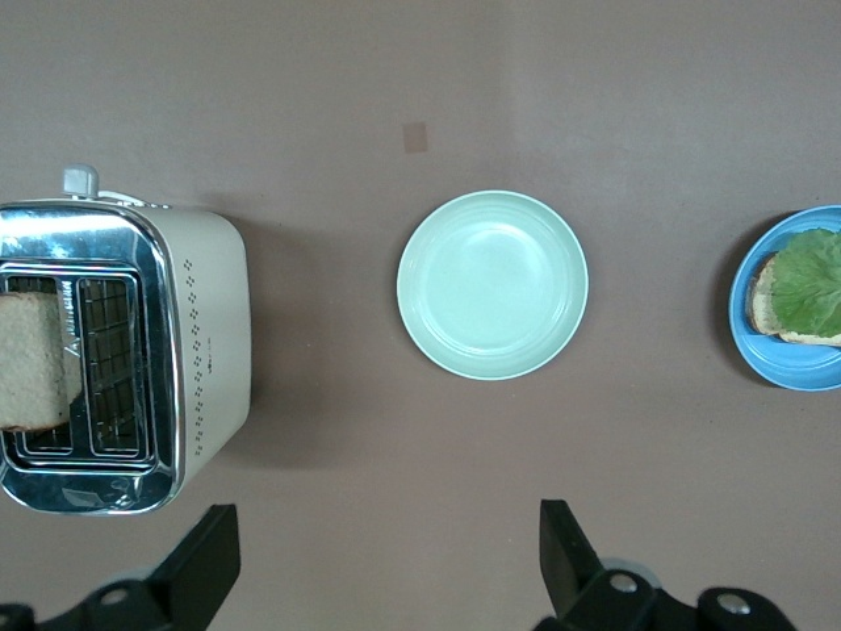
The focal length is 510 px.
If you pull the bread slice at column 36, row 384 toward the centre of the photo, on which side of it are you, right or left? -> right
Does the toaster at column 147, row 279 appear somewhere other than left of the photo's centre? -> no
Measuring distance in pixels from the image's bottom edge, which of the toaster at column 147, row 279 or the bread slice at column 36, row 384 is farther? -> the toaster
